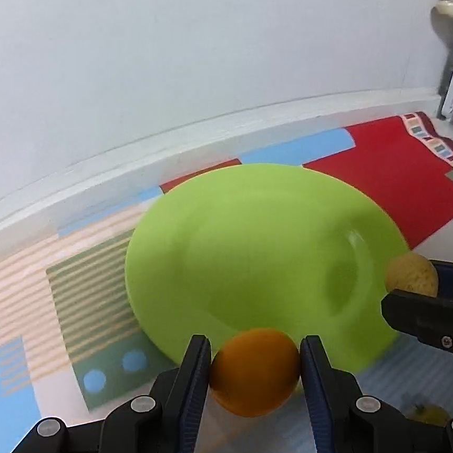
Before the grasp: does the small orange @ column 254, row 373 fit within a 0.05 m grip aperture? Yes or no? Yes
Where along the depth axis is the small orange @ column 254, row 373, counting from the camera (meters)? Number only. 0.103
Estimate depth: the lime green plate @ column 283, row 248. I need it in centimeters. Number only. 25.5
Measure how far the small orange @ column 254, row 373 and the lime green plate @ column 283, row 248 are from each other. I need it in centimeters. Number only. 16.1
